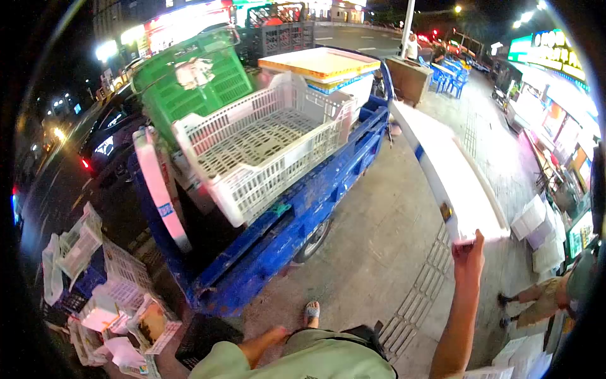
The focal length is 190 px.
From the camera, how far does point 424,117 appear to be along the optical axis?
0.734 m

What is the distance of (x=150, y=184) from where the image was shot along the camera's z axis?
0.575 m

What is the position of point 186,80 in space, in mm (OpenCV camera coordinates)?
(-460, -406, 525)

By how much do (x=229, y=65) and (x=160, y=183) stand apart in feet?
1.810

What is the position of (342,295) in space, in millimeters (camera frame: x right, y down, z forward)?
(264, 845, 1391)

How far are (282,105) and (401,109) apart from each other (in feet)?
1.743

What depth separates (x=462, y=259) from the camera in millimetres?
355

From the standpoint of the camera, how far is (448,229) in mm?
377

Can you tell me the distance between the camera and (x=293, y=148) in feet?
1.719

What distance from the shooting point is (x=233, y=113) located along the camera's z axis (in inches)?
26.51

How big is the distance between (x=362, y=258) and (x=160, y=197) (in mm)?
1590

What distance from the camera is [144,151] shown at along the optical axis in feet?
1.728

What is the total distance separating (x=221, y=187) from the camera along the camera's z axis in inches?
15.67

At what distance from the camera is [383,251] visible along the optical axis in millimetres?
1672

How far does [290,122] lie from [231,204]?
0.490 metres

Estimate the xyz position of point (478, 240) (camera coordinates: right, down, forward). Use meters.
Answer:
(0.417, 0.125, 0.333)
